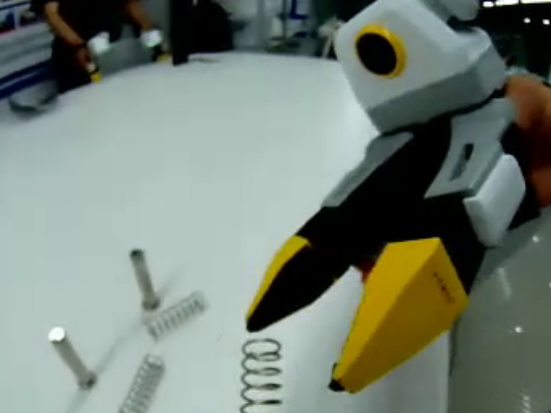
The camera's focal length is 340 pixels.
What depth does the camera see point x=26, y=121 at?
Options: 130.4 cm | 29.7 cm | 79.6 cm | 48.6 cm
79.6 cm
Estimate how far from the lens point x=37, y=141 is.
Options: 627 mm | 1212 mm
627 mm
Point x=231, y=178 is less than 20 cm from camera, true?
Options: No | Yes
No
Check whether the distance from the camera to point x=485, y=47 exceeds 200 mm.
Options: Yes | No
No
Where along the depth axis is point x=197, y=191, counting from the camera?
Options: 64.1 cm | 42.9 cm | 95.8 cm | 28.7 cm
42.9 cm
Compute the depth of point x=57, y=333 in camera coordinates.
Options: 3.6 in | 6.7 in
6.7 in
